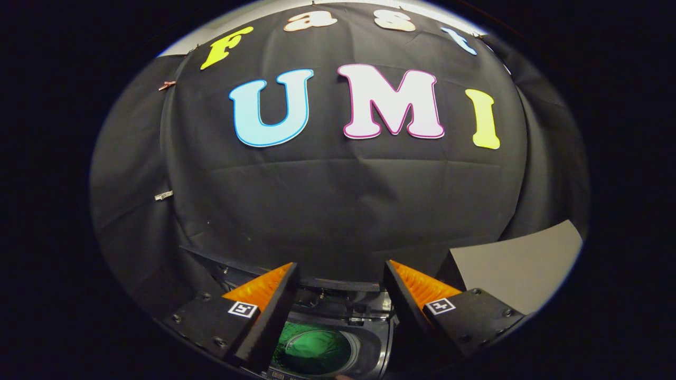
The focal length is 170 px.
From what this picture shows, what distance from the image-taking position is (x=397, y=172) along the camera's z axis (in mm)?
555

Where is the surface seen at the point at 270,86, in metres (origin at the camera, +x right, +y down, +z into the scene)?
(-0.251, -0.446, 0.446)

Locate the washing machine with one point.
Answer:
(369, 343)

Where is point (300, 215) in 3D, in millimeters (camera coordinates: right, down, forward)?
(-153, 77, 615)

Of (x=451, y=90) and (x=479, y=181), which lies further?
(x=479, y=181)

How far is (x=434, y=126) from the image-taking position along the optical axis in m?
0.491

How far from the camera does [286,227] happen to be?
634 mm

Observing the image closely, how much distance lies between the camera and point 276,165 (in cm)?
55.2

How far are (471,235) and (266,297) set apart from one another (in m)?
0.851

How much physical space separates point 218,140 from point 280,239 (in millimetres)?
527

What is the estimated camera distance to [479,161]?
0.516 metres

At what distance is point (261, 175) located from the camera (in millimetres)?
563

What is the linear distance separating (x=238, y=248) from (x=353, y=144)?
2.370 ft

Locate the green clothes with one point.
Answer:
(311,351)

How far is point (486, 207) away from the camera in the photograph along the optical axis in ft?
1.876

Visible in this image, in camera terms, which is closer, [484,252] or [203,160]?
[484,252]

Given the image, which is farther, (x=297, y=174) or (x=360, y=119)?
(x=297, y=174)

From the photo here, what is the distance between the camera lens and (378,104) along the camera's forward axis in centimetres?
47.5

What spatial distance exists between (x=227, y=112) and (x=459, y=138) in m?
0.877
